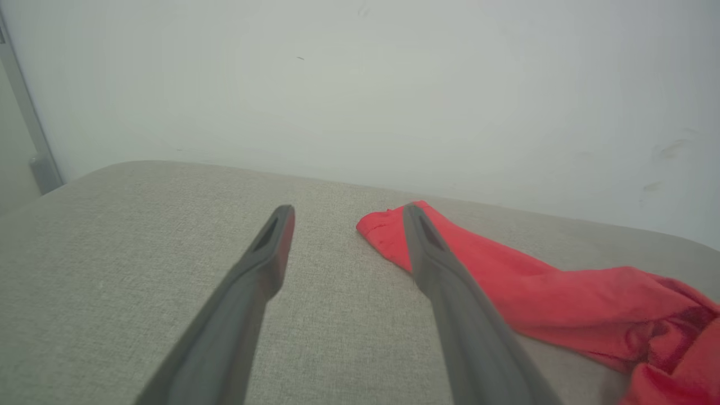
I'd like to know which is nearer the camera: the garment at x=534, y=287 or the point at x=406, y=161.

The garment at x=534, y=287.

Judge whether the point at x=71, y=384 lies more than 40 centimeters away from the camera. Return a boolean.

False

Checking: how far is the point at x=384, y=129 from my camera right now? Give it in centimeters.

58.9 centimeters.

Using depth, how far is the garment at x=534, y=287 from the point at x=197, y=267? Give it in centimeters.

29.9 centimeters.

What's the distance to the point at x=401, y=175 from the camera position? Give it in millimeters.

642 millimeters.

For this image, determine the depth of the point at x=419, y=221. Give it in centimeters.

9.4 centimeters.

